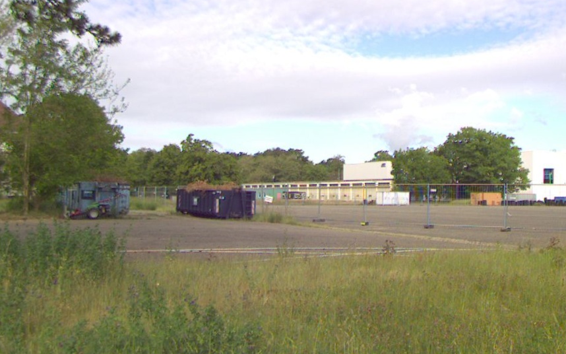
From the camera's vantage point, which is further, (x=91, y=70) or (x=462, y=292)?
(x=91, y=70)

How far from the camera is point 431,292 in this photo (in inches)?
301

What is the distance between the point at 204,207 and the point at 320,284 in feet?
96.7

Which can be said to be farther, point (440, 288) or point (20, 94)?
point (20, 94)

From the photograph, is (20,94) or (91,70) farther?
(91,70)

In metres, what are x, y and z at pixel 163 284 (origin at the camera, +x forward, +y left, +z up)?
(7.52, 1.37, -1.19)

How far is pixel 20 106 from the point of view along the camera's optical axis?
29.5 meters

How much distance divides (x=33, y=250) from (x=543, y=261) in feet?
24.1

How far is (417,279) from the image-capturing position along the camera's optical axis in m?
8.57

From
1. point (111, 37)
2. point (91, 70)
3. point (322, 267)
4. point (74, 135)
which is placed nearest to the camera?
point (322, 267)

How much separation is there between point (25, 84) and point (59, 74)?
4032 millimetres

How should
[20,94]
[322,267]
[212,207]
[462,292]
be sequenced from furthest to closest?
[212,207] → [20,94] → [322,267] → [462,292]

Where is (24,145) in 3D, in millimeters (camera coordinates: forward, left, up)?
(29206, 11468, 1333)

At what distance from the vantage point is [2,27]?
2790 cm

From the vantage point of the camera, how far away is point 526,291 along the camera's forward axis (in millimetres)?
7762

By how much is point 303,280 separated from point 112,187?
26306 mm

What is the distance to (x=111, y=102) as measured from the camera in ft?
103

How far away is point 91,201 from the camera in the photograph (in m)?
30.7

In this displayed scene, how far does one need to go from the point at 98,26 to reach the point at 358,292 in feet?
28.9

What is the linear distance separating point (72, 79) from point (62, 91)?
0.93 m

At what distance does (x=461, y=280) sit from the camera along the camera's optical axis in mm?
8043

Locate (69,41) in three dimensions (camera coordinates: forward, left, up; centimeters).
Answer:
(2955, 959, 582)

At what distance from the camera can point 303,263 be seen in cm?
904
